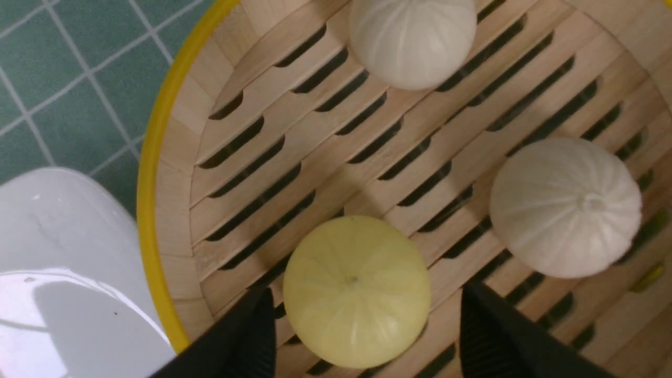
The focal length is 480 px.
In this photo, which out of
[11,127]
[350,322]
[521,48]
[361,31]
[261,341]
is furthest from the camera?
[11,127]

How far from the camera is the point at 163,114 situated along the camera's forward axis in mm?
183

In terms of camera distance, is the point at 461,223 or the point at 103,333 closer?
the point at 461,223

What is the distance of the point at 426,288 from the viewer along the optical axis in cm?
17.4

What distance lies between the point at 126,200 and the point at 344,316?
0.138 meters

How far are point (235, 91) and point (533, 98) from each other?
13.2 cm

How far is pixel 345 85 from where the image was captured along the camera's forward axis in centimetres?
21.6

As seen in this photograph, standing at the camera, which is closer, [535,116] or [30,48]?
[535,116]

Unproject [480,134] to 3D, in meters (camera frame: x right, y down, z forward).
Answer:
(0.058, -0.028, 0.207)

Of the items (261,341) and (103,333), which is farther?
(103,333)

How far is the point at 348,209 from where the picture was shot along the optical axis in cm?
20.5

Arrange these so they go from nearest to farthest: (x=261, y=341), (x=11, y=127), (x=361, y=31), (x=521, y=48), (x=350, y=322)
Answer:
(x=261, y=341), (x=350, y=322), (x=361, y=31), (x=521, y=48), (x=11, y=127)

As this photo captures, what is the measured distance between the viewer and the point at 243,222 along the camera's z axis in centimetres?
20.7

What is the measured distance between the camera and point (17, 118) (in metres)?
0.252

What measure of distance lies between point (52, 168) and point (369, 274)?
0.154 m

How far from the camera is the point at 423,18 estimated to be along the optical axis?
0.595ft

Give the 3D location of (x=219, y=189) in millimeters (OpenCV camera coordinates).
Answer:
(-56, -4, 211)

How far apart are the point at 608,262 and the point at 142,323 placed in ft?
0.647

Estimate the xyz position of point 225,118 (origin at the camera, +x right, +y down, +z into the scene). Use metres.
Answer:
(-0.054, -0.036, 0.214)

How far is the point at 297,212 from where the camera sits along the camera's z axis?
0.208 metres

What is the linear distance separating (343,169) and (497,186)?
65 mm

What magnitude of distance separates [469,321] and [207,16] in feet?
0.494

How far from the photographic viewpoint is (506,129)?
20.6 centimetres
